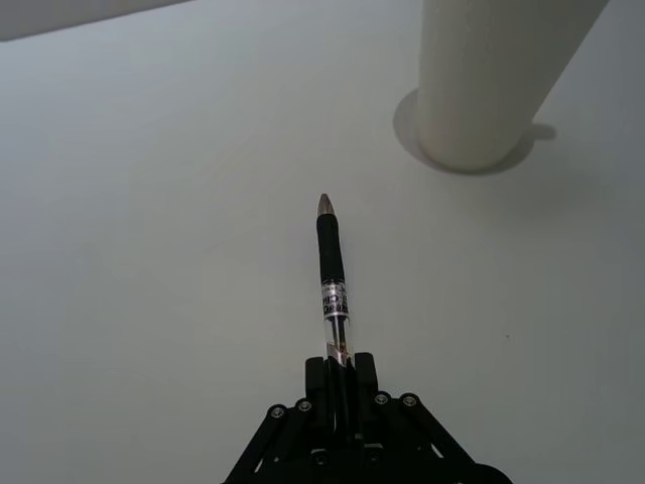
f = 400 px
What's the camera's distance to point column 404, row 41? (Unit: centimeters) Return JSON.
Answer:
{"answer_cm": 32.7}
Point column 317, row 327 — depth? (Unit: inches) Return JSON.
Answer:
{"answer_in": 7.9}
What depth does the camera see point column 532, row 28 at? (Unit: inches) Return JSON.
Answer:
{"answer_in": 6.3}
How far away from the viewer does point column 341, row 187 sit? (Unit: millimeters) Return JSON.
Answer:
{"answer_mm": 244}
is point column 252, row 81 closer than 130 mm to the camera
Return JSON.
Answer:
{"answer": false}
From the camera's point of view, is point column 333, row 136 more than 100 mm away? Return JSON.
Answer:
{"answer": true}
